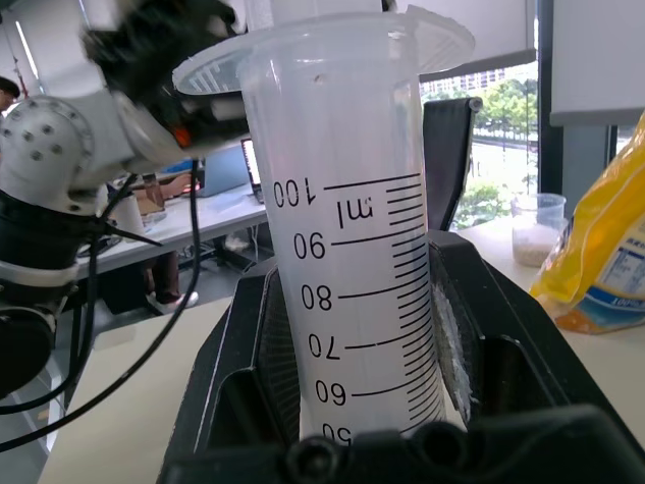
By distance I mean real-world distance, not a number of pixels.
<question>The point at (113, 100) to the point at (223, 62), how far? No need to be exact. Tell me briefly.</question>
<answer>17 cm or so.</answer>
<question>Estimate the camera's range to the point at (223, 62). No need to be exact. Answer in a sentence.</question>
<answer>It's 7 cm away.</answer>
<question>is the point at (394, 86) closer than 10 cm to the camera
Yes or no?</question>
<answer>Yes</answer>
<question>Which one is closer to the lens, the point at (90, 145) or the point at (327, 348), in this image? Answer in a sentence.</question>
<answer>It's the point at (327, 348).</answer>
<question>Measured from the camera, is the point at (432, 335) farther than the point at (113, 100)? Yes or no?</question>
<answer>No</answer>
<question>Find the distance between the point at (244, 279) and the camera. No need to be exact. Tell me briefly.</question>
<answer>Approximately 8 cm.</answer>
